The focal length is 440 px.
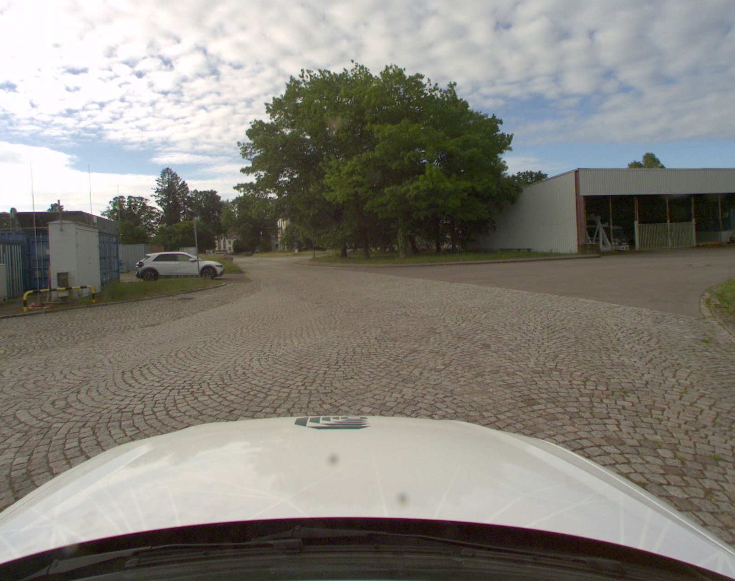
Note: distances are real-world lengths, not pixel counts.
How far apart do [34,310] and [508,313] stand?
13120 mm

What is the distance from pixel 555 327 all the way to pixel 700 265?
1455 cm

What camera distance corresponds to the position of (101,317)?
37.8ft

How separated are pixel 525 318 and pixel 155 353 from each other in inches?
249

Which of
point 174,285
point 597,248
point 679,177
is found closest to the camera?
point 174,285

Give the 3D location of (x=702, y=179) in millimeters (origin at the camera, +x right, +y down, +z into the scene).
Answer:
(23545, -7895, 33401)

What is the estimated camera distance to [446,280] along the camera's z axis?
16.2m

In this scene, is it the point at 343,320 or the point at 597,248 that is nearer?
the point at 343,320

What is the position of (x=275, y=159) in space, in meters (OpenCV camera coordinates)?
(-7.56, -10.43, 34.55)

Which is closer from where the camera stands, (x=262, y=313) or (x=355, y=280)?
(x=262, y=313)

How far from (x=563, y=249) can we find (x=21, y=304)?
30990 millimetres

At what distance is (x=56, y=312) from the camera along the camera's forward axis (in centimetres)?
1249

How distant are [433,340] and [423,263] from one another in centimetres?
2313

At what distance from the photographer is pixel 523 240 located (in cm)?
3569

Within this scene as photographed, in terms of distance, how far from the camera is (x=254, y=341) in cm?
716

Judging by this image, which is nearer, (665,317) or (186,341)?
(186,341)

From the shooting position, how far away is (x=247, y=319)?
9.68 m

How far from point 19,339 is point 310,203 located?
32.3 m

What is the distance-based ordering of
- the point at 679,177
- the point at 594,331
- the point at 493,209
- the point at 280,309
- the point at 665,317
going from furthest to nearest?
1. the point at 493,209
2. the point at 679,177
3. the point at 280,309
4. the point at 665,317
5. the point at 594,331

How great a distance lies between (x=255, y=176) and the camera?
38967 mm

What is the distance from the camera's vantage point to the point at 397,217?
35.0 m

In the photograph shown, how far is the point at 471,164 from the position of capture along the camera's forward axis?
110ft

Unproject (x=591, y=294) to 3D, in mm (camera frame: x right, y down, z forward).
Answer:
(5396, 39, 11463)
